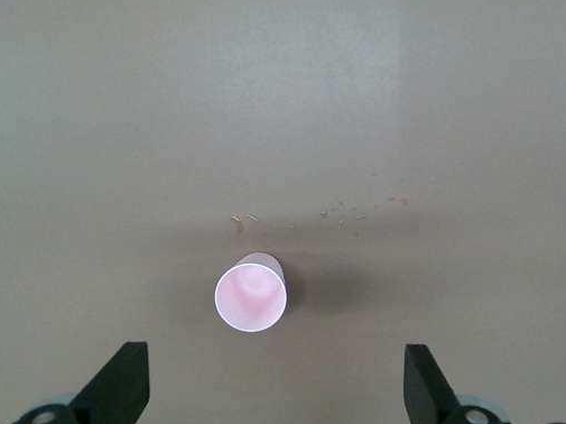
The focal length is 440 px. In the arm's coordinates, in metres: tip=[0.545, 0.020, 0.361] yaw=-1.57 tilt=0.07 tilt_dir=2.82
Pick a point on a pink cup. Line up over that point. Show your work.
Pink cup: at (251, 296)
Where the gripper would land: (304, 194)
Gap right in the image ≈ -0.067 m
Gap up in the image ≈ -0.122 m
Image right, in the arm's axes = (cos(yaw), sin(yaw)) = (cos(-1.57), sin(-1.57)) = (0.001, -1.000)
Image up, in the arm's axes = (-sin(yaw), cos(yaw)) = (1.000, 0.001)
Move = gap right × image right + gap up × image up = -0.067 × (0.001, -1.000) + (-0.122) × (1.000, 0.001) = (-0.122, 0.067) m
Target = tip + move = (0.545, 0.020) + (-0.122, 0.067) = (0.423, 0.087) m
Distance to move = √((-0.122)² + 0.067²) = 0.139 m
Already lined up (within 0.02 m)? 0.139 ≥ 0.02, so no
